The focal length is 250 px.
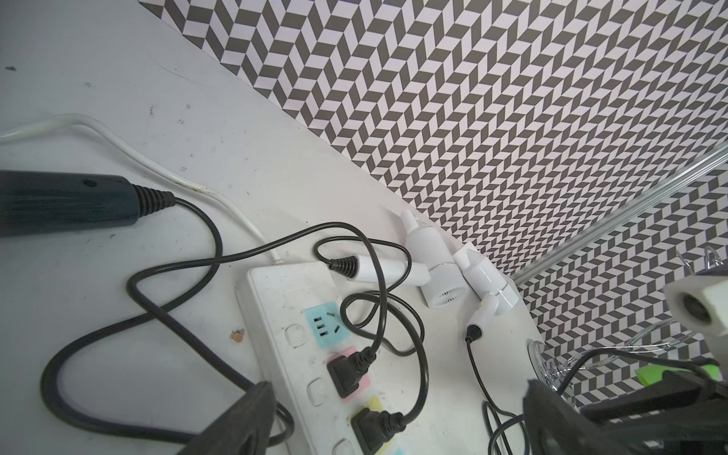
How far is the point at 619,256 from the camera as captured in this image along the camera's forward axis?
0.782 m

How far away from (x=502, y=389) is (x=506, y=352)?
0.367 feet

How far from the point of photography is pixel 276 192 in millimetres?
322

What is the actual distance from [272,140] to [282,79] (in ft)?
0.389

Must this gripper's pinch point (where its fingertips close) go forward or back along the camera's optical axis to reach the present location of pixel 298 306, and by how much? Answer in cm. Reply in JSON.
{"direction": "forward", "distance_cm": 12.2}

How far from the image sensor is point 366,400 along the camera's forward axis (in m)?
0.213

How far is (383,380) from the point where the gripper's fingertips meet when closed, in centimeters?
19.8

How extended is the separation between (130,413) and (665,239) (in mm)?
1099

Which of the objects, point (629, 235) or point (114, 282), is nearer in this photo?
point (114, 282)

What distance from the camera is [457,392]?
34.6 cm

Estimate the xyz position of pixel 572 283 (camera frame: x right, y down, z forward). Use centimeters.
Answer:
(63.2, 12.5, 86.0)

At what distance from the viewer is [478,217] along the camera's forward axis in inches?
27.95

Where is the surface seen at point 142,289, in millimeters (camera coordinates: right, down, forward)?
(-168, 30, 176)

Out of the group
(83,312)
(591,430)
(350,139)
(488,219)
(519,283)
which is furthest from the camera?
(519,283)

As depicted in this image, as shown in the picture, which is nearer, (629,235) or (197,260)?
(197,260)

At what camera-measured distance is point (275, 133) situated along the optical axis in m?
0.394

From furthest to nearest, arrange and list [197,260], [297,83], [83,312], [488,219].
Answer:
[488,219] > [297,83] > [197,260] > [83,312]

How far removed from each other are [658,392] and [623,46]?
575 millimetres

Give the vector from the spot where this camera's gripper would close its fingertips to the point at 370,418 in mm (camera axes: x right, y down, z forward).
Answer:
(-11, 72, 96)

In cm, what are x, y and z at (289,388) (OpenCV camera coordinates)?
(-6.8, 9.6, 17.9)

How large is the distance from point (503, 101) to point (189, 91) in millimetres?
521

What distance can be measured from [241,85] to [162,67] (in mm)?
101

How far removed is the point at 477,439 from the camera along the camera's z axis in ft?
1.054

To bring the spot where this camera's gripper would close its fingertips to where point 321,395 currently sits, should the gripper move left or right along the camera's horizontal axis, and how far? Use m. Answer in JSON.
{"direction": "left", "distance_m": 0.047}

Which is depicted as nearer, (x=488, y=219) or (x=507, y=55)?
(x=507, y=55)

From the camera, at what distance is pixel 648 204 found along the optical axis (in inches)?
29.57

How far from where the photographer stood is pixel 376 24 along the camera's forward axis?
39.0cm
